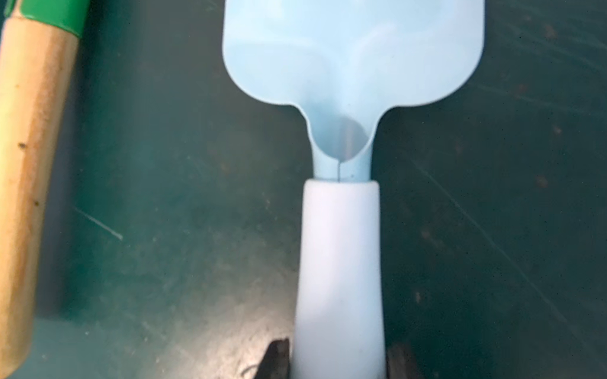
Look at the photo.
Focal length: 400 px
> Tell me the distance between the camera and the spot at pixel (x=152, y=132). [m] Digits only.
0.120
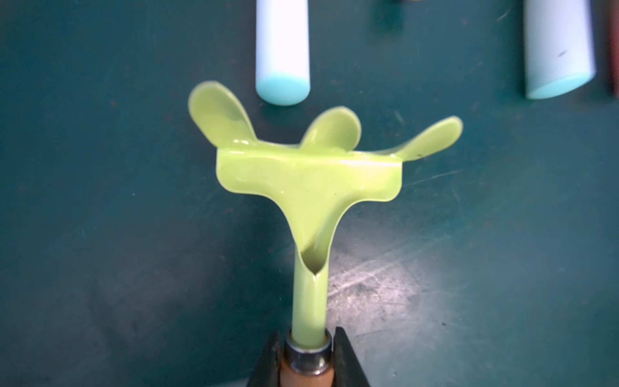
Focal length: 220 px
> Tell me the distance between the camera and the pale handle seen at (x=282, y=50). [m] Digits only.
0.093
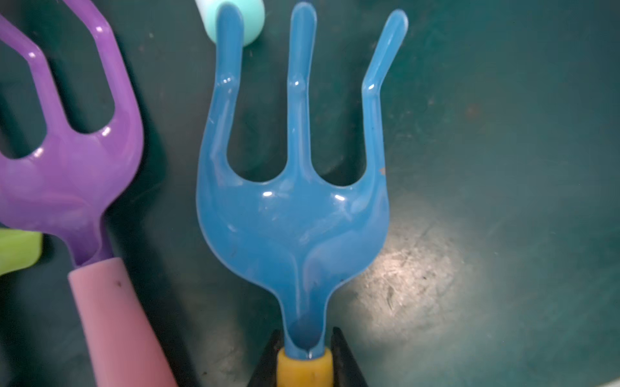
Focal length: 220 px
> Tell me the distance between the camera and the spot at pixel (x=126, y=239). [m] Digits only.
0.103
